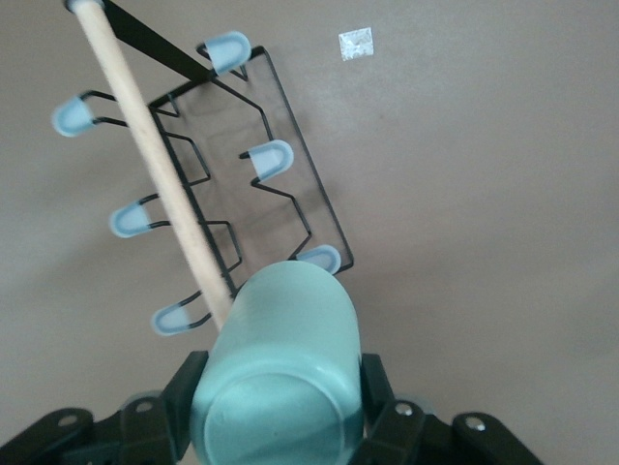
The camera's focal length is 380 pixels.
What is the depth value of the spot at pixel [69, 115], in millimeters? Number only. 228
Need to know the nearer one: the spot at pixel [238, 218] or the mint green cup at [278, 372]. mint green cup at [278, 372]
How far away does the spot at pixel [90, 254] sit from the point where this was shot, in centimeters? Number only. 41.5
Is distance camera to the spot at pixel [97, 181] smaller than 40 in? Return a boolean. true
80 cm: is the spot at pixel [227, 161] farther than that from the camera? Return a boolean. false
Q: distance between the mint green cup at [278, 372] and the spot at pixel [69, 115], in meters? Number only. 0.213
